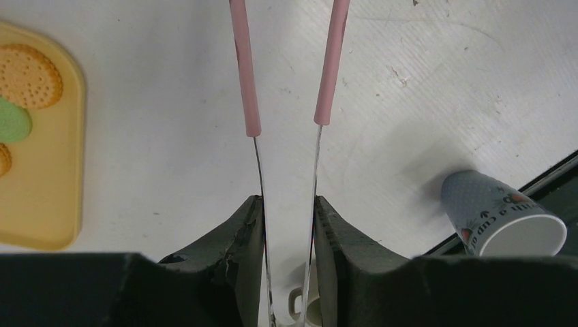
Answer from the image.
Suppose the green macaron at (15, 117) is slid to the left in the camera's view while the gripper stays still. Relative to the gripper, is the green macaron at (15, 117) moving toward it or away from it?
away from it

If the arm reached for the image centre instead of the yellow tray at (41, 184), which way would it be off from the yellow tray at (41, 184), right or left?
right

